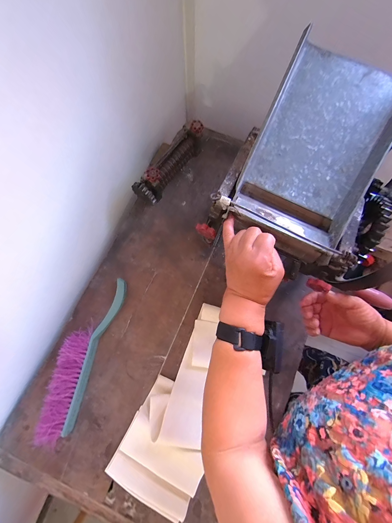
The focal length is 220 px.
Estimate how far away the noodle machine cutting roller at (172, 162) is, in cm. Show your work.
Edges: (203, 125), (140, 197)
Physical size parallel to the image plane ≈ 25.3 cm
Size in the image = √((203 - 140)² + (197 - 125)²) = 96 px
Distance = focal length × physical size / size in the image = 220 × 25.3 / 96 = 58.0 cm
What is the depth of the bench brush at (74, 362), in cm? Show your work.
Edges: (119, 278), (51, 446)
Physical size parallel to the image plane ≈ 40.6 cm
Size in the image = √((119 - 51)² + (446 - 278)²) = 181 px
Distance = focal length × physical size / size in the image = 220 × 40.6 / 181 = 49.3 cm
